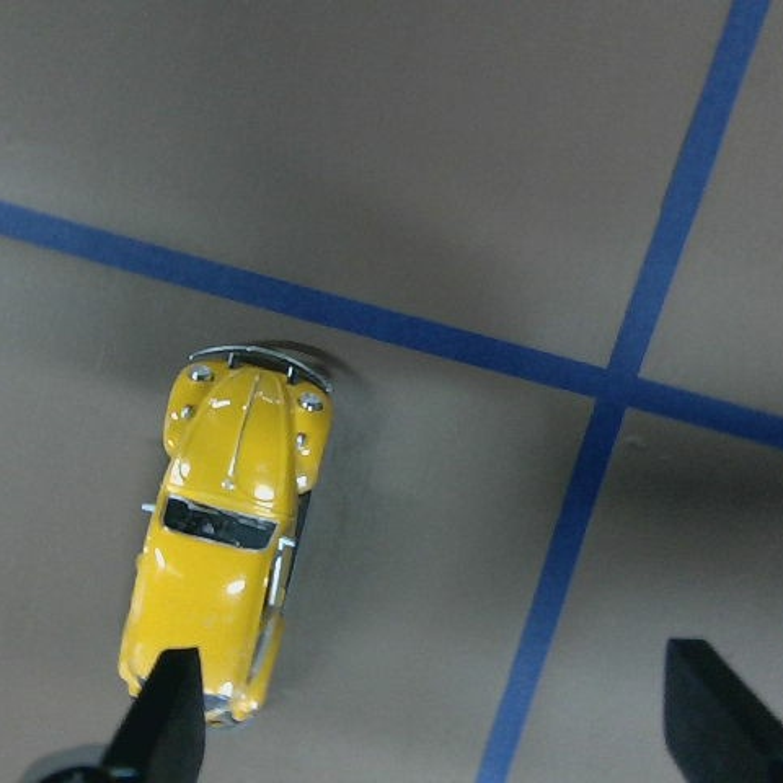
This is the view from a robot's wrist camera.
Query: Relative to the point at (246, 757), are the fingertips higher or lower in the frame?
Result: higher
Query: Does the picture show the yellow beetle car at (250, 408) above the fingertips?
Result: yes
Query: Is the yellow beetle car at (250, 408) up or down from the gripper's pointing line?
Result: up
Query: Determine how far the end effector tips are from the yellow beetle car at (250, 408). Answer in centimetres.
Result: ~9.0 cm
